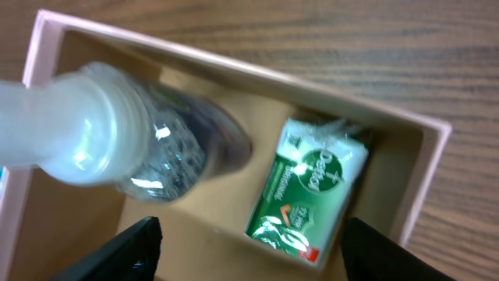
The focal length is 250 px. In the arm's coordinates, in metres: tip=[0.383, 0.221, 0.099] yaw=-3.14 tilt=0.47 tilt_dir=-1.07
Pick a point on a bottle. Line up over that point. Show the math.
Bottle: at (107, 128)
Where the gripper would land: (274, 189)
Offset right in the image ≈ -0.043 m
Offset up in the image ≈ 0.038 m
Image right, in the arm's axes = (cos(yaw), sin(yaw)) = (cos(-3.14), sin(-3.14)) = (-1.000, -0.002)
Image up, in the arm's axes = (-sin(yaw), cos(yaw)) = (0.002, -1.000)
Move = offset right × image right + offset up × image up = -0.043 × (-1.000, -0.002) + 0.038 × (0.002, -1.000) = (0.043, -0.038) m
Target = tip + move = (0.383, 0.221) + (0.043, -0.038) = (0.426, 0.183) m
Length of the move = √(0.043² + (-0.038)²) = 0.057 m
Lined up already (within 0.02 m)? 0.057 ≥ 0.02, so no
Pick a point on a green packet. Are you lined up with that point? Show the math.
Green packet: at (320, 159)
Where the gripper would land: (274, 189)
Offset right in the image ≈ 0.029 m
Offset up in the image ≈ 0.021 m
Image right, in the arm's axes = (cos(yaw), sin(yaw)) = (cos(-3.14), sin(-3.14)) = (-1.000, -0.002)
Image up, in the arm's axes = (-sin(yaw), cos(yaw)) = (0.002, -1.000)
Move = offset right × image right + offset up × image up = 0.029 × (-1.000, -0.002) + 0.021 × (0.002, -1.000) = (-0.029, -0.021) m
Target = tip + move = (0.383, 0.221) + (-0.029, -0.021) = (0.354, 0.200) m
Length of the move = √((-0.029)² + (-0.021)²) = 0.036 m
Lined up (within 0.02 m)? 0.036 ≥ 0.02, so no
